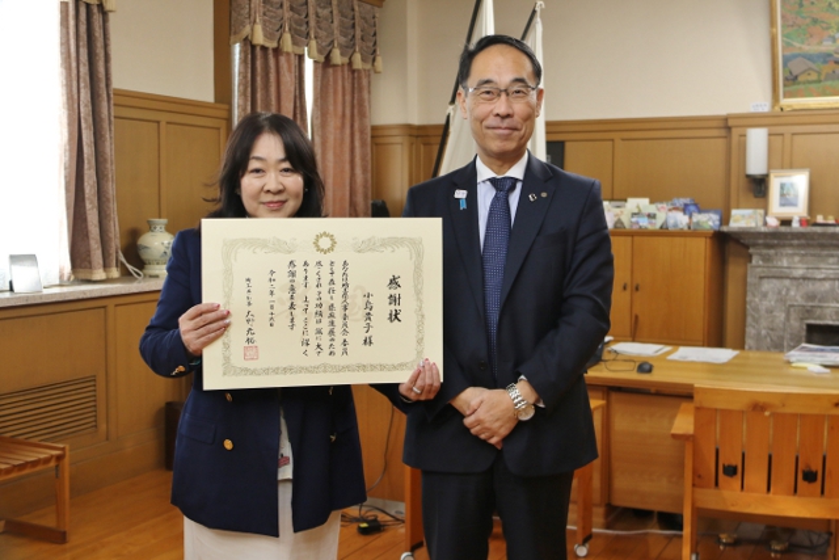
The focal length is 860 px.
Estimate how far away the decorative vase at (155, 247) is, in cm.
482.8
